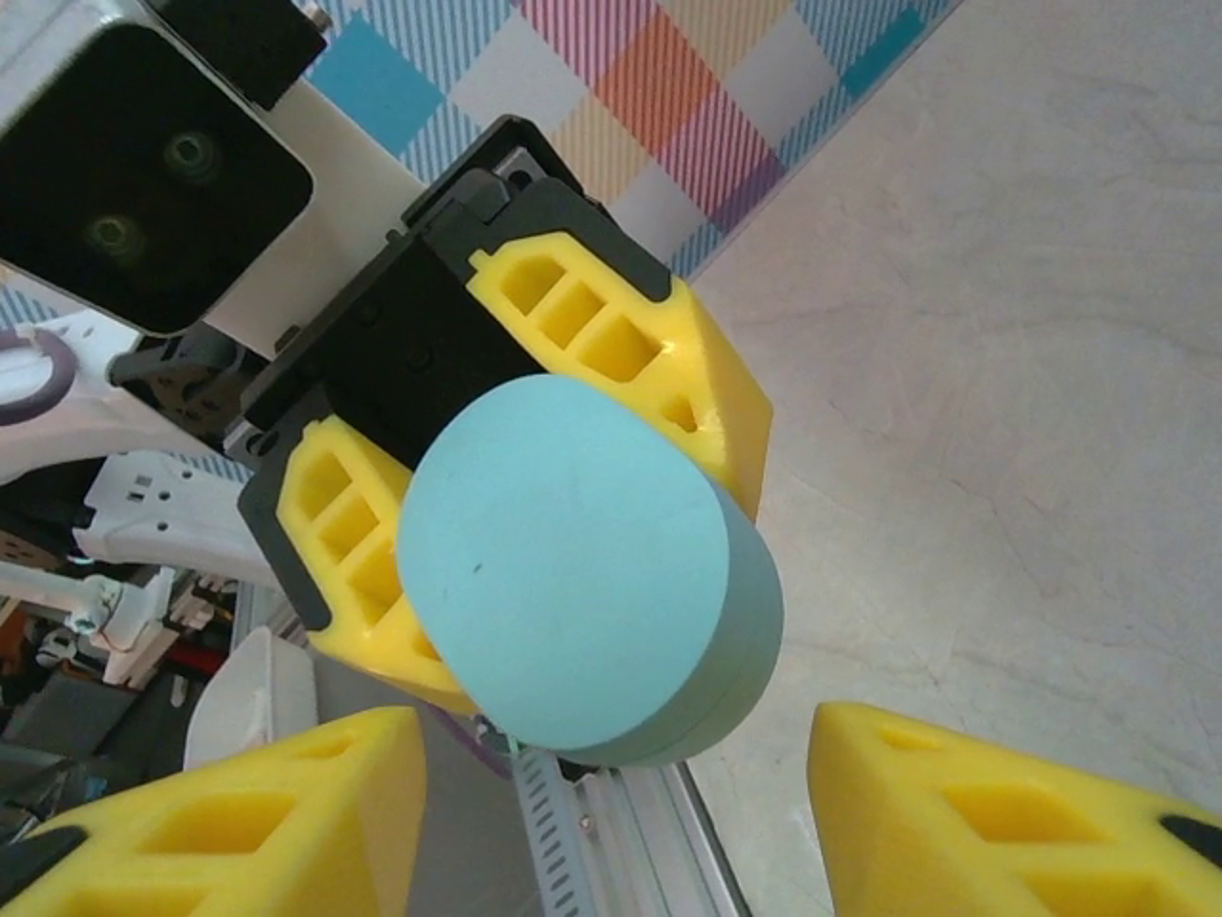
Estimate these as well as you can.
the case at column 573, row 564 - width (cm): 3.8
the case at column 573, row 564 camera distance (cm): 8.8
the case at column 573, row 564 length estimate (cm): 5.8
